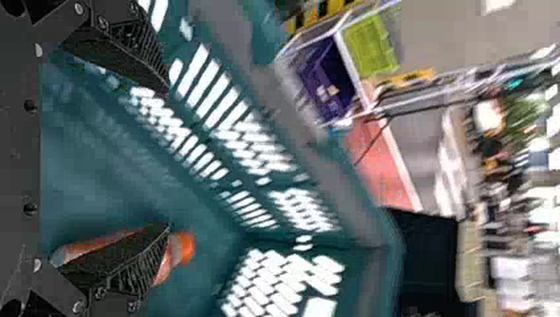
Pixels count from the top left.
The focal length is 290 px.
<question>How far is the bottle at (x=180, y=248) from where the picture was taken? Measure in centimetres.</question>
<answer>34.8 cm</answer>
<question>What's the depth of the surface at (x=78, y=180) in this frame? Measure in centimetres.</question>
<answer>30.7 cm</answer>
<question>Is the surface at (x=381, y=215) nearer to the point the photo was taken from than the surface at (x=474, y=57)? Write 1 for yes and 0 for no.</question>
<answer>1</answer>
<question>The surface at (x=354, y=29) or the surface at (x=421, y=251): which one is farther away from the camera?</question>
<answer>the surface at (x=421, y=251)</answer>
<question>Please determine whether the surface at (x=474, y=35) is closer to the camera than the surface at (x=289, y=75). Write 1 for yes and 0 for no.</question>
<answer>0</answer>
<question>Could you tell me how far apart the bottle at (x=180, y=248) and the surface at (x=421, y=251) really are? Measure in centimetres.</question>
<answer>187.2 cm</answer>
